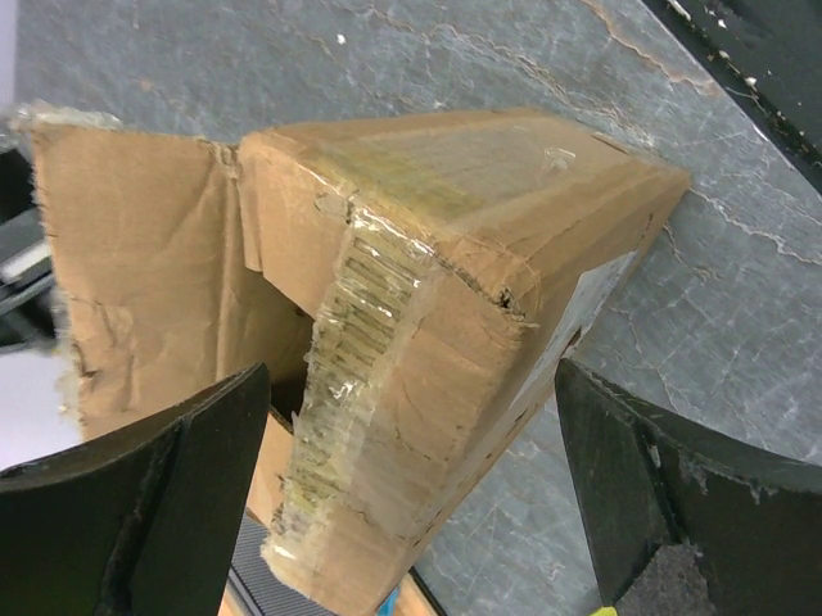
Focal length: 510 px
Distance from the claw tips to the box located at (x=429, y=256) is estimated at 41 mm.
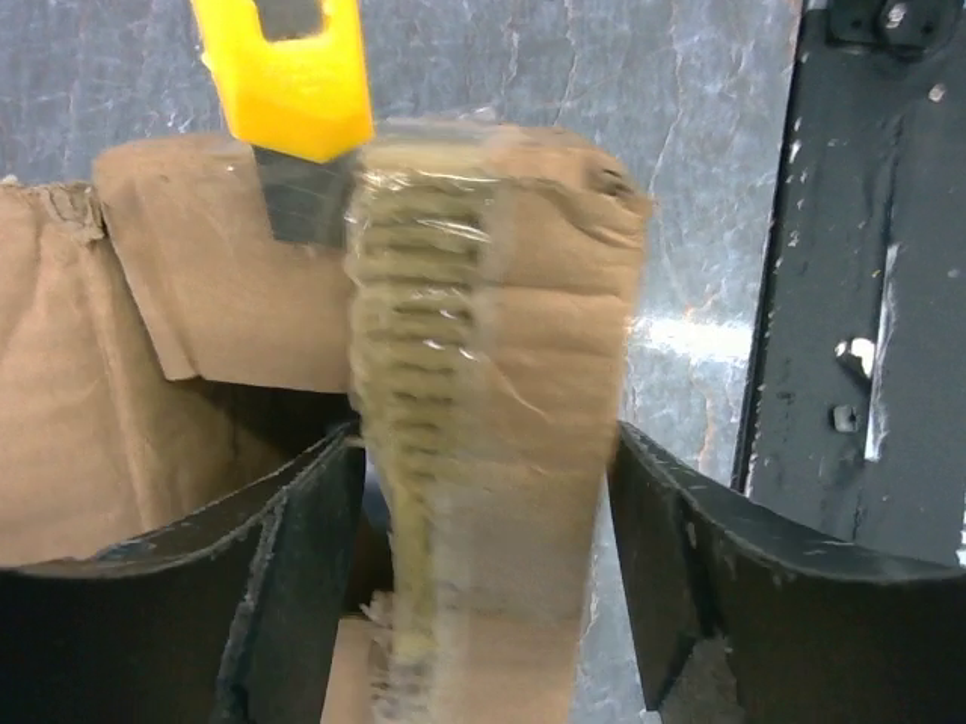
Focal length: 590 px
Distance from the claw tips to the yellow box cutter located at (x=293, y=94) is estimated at 90 mm.
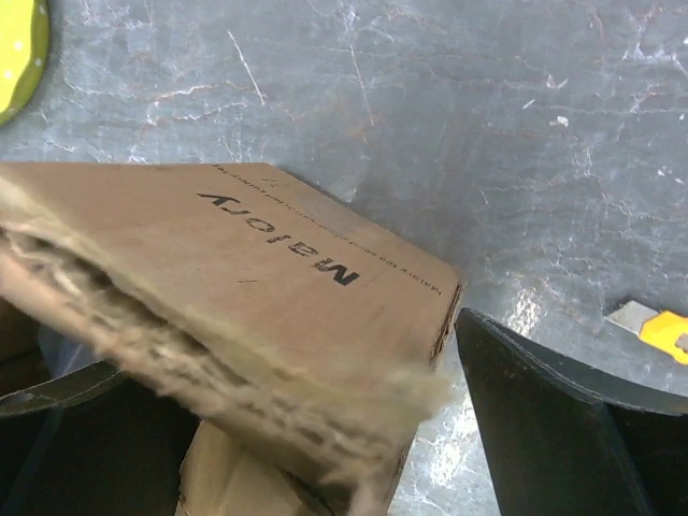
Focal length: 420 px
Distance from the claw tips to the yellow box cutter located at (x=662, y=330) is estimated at 218 mm.
